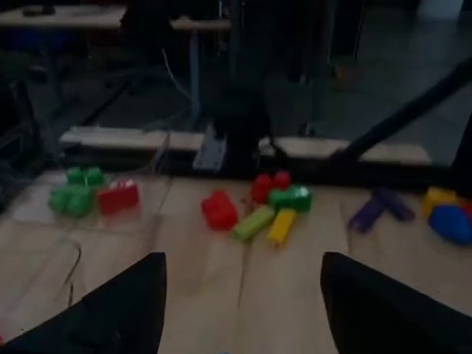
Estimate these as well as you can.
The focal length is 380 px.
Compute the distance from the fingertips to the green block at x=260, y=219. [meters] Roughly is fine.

0.45 m in a straight line.

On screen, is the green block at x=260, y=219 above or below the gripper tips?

In the 2D image, the green block at x=260, y=219 is above the gripper tips.

